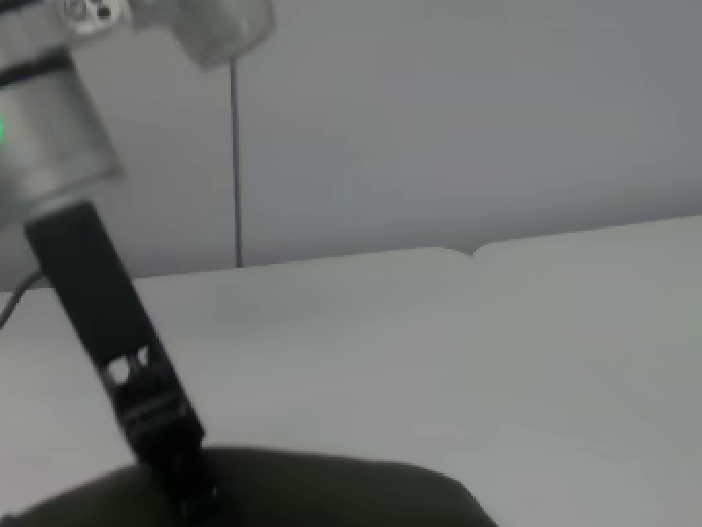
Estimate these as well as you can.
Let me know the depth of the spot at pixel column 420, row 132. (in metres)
The spot at pixel column 420, row 132 has a depth from the camera of 0.848m.
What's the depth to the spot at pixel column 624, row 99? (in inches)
Measured from the camera, the spot at pixel column 624, row 99 is 34.8in away.
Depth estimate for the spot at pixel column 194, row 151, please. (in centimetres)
Looking through the camera, the spot at pixel column 194, row 151 is about 80.7cm away.
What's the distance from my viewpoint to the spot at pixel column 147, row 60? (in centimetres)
From where the picture was taken, the spot at pixel column 147, row 60 is about 77.4cm away.
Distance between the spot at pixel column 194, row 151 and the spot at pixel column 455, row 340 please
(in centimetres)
The Euclidean distance from the spot at pixel column 194, row 151 to the spot at pixel column 455, row 340 measures 21.3cm.
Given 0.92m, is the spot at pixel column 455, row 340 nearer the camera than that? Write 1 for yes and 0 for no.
1
